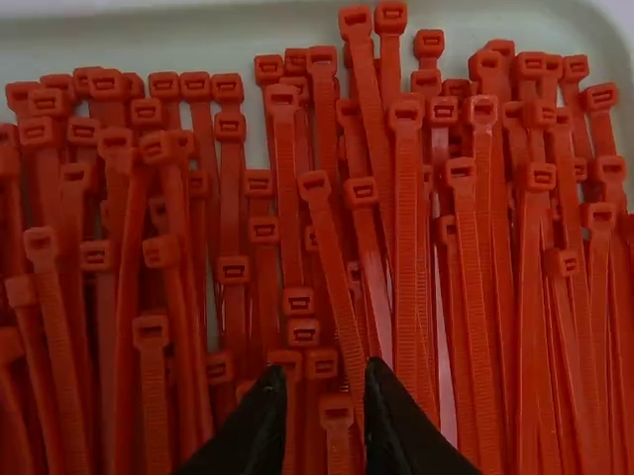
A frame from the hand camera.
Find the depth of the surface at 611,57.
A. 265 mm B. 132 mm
B
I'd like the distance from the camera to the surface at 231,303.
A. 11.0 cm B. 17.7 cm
A
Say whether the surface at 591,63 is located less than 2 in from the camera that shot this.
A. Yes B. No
B
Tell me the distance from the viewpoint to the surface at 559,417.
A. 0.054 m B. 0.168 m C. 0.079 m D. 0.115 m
D
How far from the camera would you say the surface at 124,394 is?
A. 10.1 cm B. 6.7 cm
A
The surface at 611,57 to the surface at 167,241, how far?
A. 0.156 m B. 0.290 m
A
